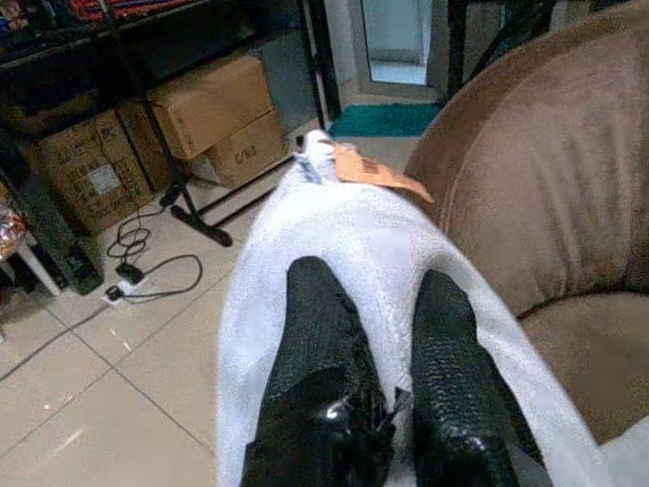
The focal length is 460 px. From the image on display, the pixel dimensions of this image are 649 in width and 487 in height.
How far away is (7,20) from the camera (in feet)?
4.62

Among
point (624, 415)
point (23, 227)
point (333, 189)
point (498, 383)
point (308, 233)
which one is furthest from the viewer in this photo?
point (23, 227)

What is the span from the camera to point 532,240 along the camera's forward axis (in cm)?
54.0

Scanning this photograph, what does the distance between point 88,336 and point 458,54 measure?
1.18m

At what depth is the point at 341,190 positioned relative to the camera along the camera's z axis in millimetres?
129

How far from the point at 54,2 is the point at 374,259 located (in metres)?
1.66

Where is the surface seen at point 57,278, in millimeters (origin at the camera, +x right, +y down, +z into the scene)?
(-835, 108, 1463)

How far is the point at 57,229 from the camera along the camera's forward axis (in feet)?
4.42

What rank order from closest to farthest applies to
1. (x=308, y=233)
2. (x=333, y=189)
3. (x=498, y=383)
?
(x=498, y=383) < (x=308, y=233) < (x=333, y=189)

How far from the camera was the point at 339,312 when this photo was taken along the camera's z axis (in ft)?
0.23

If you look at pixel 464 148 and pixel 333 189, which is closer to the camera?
pixel 333 189

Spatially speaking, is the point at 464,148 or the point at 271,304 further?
the point at 464,148

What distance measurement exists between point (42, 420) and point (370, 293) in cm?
129.7

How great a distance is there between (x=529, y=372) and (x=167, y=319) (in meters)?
1.29

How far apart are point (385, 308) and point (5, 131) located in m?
1.42

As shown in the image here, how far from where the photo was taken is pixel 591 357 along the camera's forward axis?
1.747 feet

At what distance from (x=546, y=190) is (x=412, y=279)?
1.719 feet

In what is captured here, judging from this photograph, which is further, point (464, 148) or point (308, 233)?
point (464, 148)

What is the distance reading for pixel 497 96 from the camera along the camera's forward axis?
0.54 meters

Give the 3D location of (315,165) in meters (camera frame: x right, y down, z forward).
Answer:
(-0.003, -0.025, 0.150)

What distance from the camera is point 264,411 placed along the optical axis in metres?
0.06

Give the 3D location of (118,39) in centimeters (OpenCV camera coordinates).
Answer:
(-55.2, -54.9, 124.8)

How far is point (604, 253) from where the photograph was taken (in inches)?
22.30
